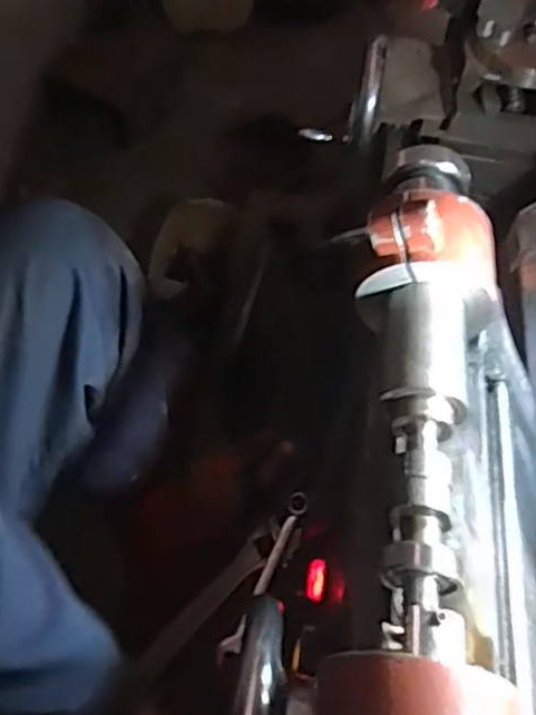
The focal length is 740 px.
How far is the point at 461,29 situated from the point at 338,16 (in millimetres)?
1255

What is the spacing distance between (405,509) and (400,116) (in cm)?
48.7

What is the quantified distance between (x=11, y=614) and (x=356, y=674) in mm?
187

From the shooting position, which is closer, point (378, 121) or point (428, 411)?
point (428, 411)

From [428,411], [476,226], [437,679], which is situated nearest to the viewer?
[437,679]

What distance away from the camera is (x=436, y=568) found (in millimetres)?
357

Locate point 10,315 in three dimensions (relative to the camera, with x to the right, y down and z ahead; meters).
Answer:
(-0.173, -0.029, 0.493)

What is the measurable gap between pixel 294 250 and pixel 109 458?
2.091 ft

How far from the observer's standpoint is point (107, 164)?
1630mm

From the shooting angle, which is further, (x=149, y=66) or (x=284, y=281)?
(x=149, y=66)

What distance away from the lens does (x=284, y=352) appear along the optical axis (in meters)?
1.10

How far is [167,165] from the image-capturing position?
1660 mm

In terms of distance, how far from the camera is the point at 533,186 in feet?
2.46

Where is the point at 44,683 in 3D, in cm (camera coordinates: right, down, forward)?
(-11.7, 16.6, 41.8)

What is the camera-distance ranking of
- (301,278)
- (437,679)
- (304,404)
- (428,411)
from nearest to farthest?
(437,679), (428,411), (304,404), (301,278)

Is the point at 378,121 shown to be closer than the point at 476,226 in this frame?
No

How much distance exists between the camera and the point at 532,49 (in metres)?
0.66

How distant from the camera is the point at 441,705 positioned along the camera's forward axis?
302 millimetres

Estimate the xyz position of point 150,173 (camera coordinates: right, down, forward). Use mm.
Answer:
(-272, -427, 1659)

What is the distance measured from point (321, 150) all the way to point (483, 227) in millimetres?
1248

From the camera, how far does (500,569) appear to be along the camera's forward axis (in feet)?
1.36

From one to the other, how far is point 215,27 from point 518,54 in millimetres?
1259

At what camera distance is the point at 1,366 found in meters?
0.48
